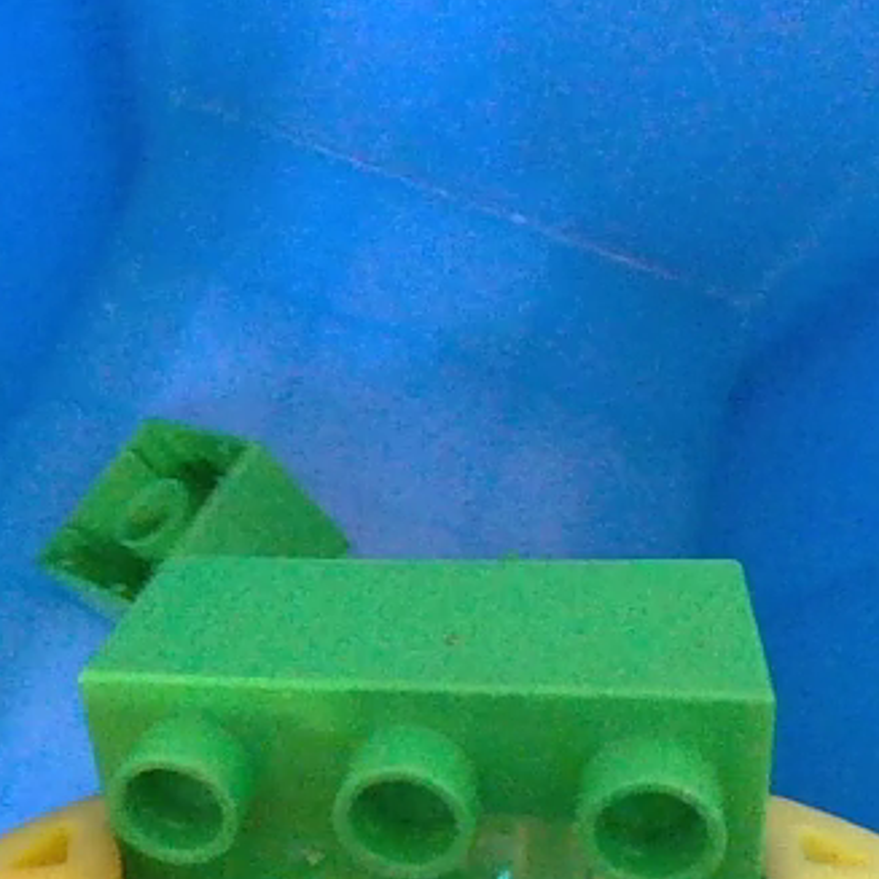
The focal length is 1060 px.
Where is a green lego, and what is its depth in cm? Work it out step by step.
Location: (442, 799)
Opposite edges: (110, 805), (766, 812)
Size in pixels = √((766 - 110)² + (812 - 805)²) = 656 px
Real size ≈ 4.4 cm
Distance from the camera = focal length × real size / size in pixels = 1060 × 4.4 / 656 = 7.1 cm
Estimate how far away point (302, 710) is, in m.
0.071
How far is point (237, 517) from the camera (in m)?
0.161
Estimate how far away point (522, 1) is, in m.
0.155
